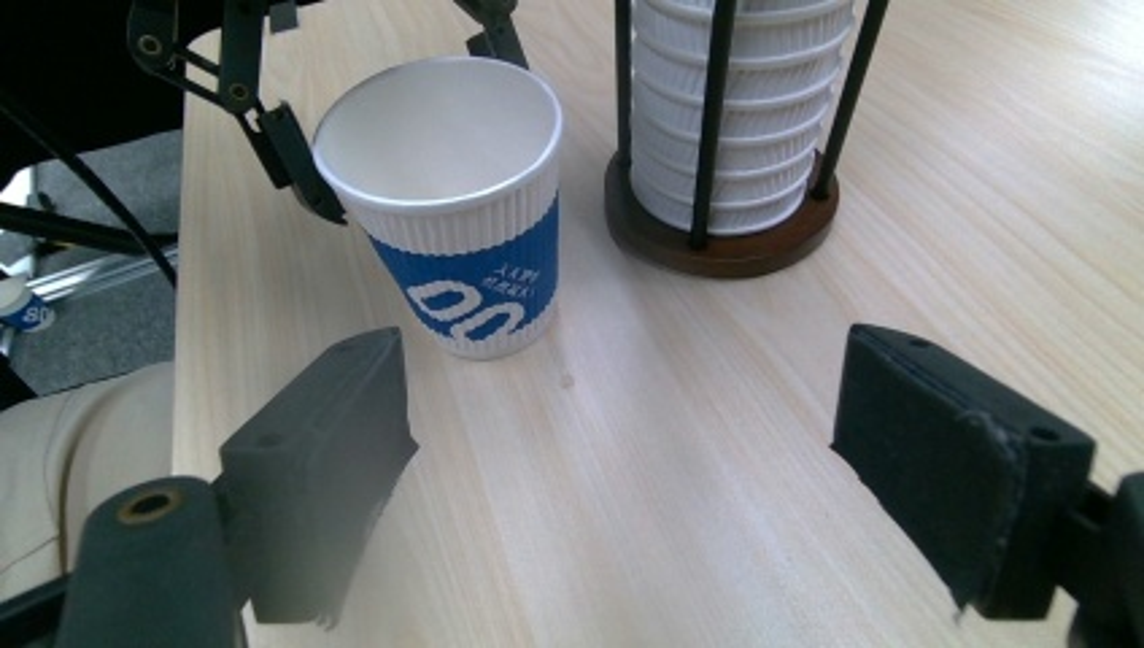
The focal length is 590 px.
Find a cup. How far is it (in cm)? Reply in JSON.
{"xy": [438, 133], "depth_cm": 21.7}
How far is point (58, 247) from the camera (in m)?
1.266
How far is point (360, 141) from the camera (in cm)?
19.9
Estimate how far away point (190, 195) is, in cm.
32.4
